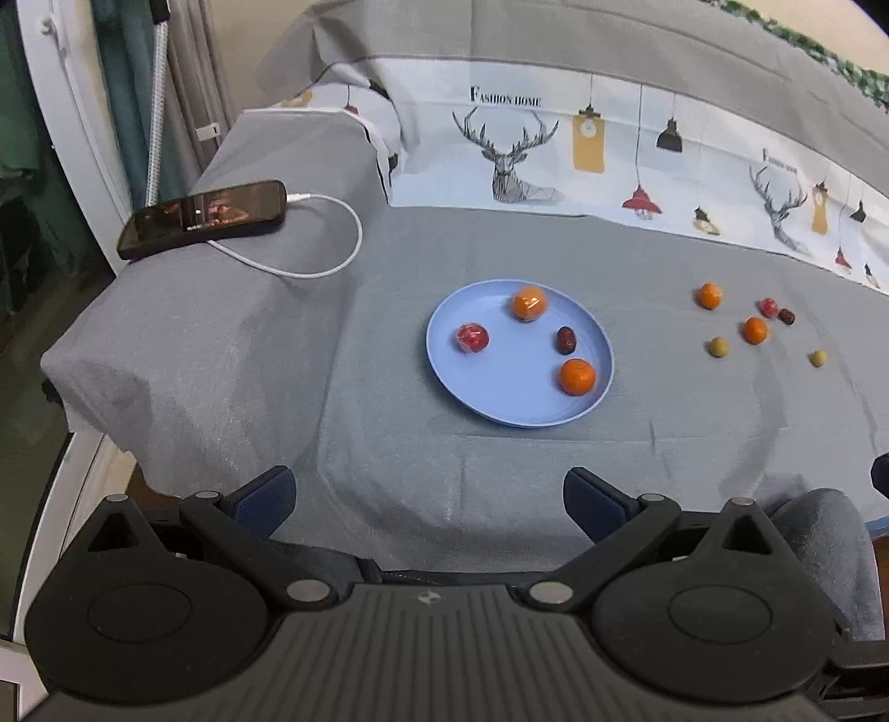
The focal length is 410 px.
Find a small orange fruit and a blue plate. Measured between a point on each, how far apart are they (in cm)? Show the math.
Small orange fruit: at (575, 377), depth ≈ 38.8 cm
Blue plate: at (510, 382), depth ≈ 40.8 cm
Gap in the image plane ≈ 6.2 cm
Depth gap = 40.8 − 38.8 = 2.0 cm
Total distance = √(gap in the image plane² + depth gap²) = √(6.2² + 2.0²) = 6.5 cm
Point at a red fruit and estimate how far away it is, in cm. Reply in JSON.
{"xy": [470, 337], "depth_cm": 41.5}
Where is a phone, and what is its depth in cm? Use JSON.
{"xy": [248, 209], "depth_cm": 31.5}
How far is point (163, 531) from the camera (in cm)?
7.8
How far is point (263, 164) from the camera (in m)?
0.374
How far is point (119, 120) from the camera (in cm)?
56.1
